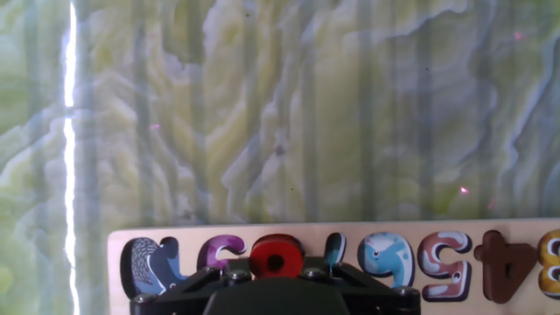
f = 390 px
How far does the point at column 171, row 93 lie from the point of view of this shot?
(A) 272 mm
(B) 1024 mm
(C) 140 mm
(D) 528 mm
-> A
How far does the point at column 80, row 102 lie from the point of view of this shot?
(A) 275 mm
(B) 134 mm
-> A
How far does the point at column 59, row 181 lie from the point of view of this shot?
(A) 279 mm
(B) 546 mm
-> A
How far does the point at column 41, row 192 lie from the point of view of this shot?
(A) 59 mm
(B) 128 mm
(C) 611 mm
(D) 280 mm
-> D
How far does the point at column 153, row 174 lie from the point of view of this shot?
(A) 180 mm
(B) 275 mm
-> B
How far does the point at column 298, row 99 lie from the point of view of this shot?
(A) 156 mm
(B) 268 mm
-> B
